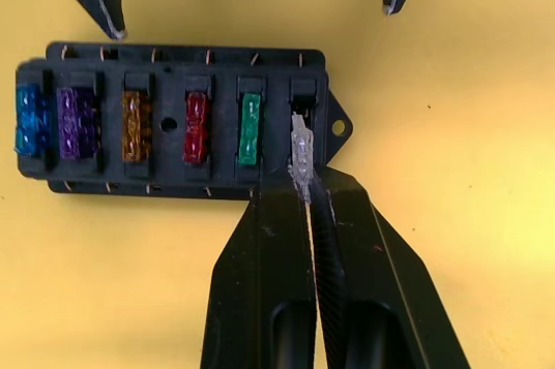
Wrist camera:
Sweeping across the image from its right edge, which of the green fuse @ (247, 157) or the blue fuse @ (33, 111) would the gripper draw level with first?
The green fuse.

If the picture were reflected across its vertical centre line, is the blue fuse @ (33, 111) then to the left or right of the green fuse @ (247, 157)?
Right.

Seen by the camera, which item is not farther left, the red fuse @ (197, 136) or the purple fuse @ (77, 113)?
The red fuse.

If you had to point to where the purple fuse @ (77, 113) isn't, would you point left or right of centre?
Right.

